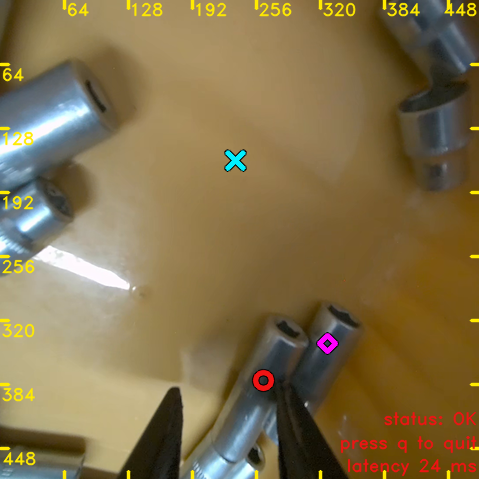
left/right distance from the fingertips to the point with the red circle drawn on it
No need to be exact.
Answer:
8mm right, approximately.
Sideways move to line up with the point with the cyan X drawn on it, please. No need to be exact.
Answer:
Estimate: 1mm left.
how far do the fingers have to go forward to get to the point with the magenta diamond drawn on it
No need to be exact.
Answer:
It's 6mm.
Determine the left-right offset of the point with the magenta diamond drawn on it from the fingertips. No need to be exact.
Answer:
28mm right or so.
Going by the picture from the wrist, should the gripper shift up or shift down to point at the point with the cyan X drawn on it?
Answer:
It's up.
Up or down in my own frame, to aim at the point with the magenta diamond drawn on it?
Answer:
Shift up, then it points at the point with the magenta diamond drawn on it.
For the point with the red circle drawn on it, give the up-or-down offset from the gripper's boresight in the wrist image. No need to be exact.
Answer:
Nudge it 9mm up.
